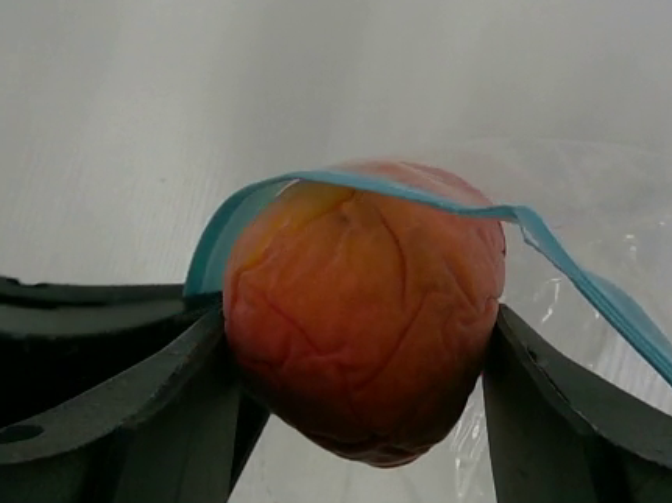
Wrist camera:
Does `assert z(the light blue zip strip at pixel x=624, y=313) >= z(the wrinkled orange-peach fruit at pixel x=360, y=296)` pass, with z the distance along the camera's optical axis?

yes

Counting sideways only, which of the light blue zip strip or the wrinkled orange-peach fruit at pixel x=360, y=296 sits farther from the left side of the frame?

the light blue zip strip

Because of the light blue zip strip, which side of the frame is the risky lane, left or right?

right

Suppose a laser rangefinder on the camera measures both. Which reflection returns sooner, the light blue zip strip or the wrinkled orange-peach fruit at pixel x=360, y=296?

the wrinkled orange-peach fruit

